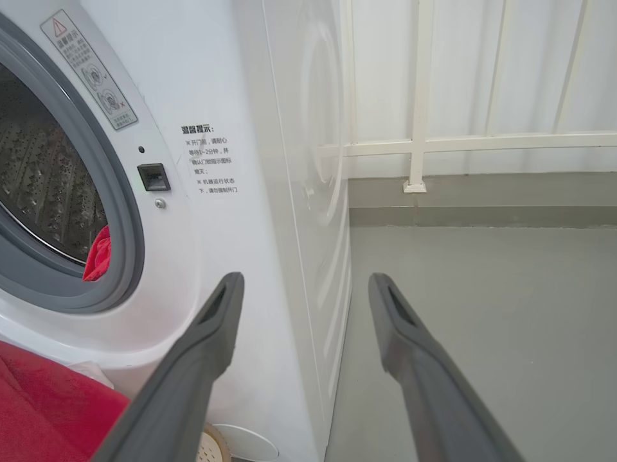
The spot at [300, 366] — depth? Report lengths in cm. -> 31.0
The spot at [105, 160] — depth? Report lengths in cm. -> 25.0
The spot at [119, 61] — depth? Report lengths in cm. -> 19.3
